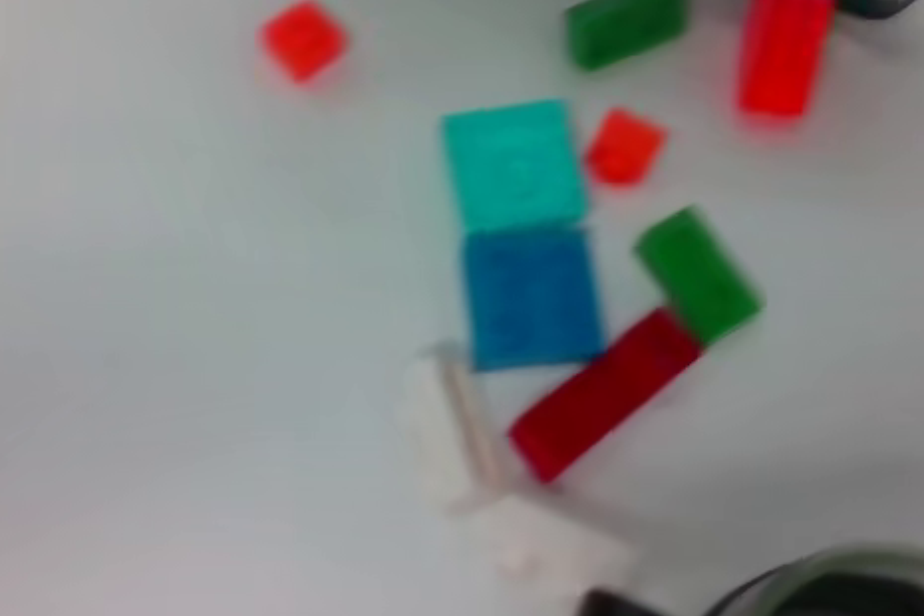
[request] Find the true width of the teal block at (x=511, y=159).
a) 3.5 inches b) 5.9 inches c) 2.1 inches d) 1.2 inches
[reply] d
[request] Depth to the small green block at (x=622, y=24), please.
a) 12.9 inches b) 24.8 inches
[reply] a
